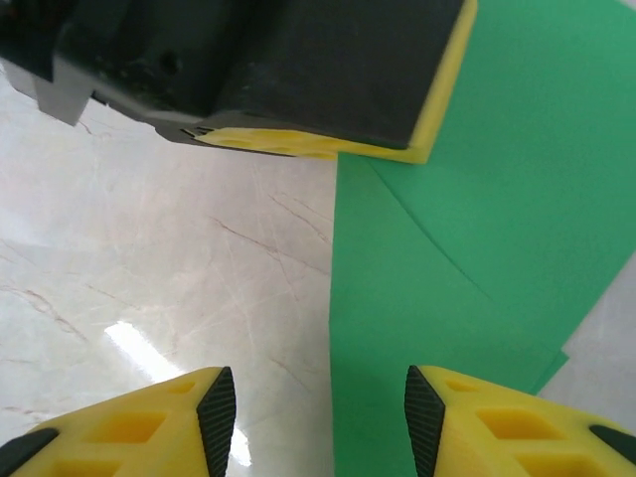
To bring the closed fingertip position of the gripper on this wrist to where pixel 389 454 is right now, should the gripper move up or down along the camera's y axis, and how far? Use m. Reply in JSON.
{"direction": "down", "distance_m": 0.030}

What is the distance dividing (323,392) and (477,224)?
2.89 inches

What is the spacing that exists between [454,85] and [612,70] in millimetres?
49

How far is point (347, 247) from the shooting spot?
132mm

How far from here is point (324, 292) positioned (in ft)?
0.428

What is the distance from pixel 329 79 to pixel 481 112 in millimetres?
91

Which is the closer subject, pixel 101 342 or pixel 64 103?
pixel 64 103

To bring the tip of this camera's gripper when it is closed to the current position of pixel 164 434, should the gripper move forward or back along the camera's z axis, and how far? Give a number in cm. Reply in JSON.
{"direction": "back", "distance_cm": 3.1}

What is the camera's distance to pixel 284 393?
12.6 centimetres

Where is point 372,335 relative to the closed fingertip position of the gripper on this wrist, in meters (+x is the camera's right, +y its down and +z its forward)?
(0.017, -0.005, 0.032)

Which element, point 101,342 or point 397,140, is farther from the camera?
point 101,342

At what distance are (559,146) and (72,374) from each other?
18.4 cm

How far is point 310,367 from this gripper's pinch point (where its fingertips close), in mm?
34

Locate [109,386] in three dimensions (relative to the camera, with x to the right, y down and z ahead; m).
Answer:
(-0.071, 0.051, 0.134)

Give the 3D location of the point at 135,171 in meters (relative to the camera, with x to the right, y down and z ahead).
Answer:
(-0.069, -0.027, 0.151)

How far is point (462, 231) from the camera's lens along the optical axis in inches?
4.98

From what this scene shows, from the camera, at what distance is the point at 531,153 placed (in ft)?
0.417

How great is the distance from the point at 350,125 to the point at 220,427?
0.067 meters

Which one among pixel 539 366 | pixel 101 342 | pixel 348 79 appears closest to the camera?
pixel 348 79

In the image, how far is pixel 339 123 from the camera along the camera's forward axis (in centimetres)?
6.3

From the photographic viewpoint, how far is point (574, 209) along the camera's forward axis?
123 millimetres

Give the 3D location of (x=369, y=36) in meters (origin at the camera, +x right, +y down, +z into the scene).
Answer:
(0.009, -0.033, 0.063)

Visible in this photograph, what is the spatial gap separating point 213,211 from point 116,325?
0.053 m

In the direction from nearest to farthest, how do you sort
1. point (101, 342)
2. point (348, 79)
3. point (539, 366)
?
point (348, 79) < point (539, 366) < point (101, 342)

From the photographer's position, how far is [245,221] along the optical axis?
0.140m

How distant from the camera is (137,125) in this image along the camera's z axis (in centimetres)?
15.5
